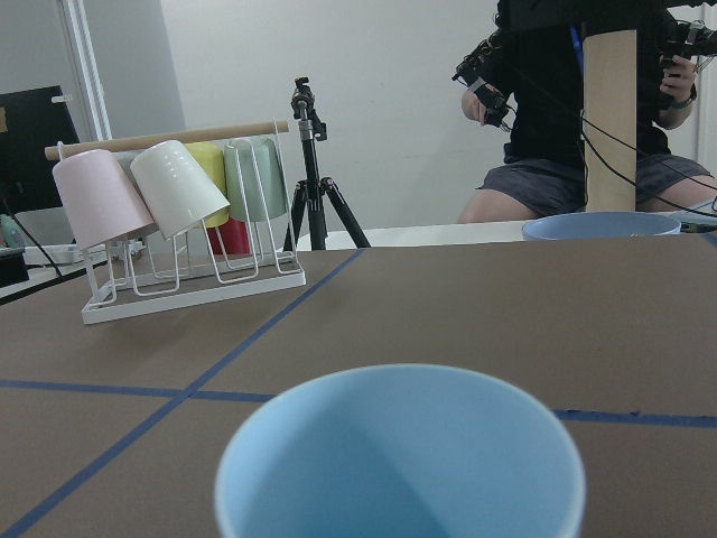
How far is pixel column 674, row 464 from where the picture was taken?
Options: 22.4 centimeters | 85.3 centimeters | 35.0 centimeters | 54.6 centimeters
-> 22.4 centimeters
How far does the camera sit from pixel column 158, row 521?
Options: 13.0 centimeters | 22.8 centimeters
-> 22.8 centimeters
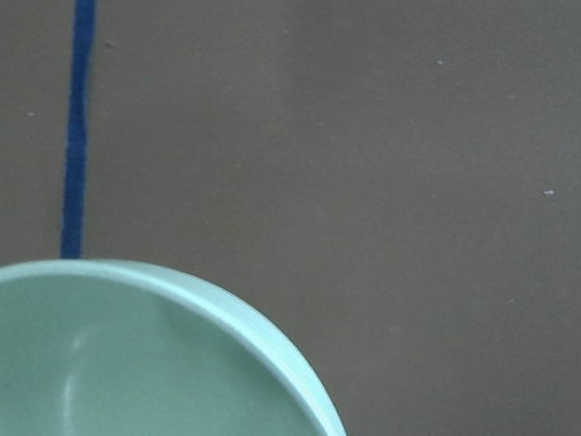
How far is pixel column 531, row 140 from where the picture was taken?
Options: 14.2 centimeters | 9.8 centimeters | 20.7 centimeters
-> 20.7 centimeters
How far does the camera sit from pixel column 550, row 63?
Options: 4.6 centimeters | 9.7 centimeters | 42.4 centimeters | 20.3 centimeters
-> 20.3 centimeters
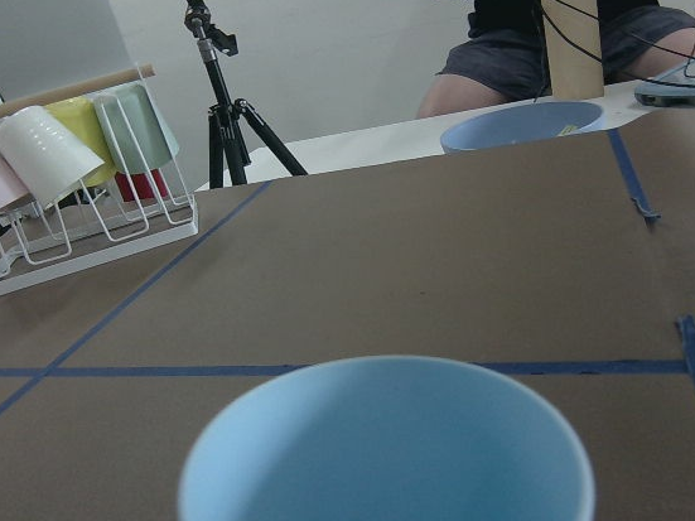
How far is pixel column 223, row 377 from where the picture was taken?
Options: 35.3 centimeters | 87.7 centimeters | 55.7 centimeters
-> 35.3 centimeters
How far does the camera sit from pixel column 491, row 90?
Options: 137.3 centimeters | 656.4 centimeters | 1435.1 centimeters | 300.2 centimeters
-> 137.3 centimeters
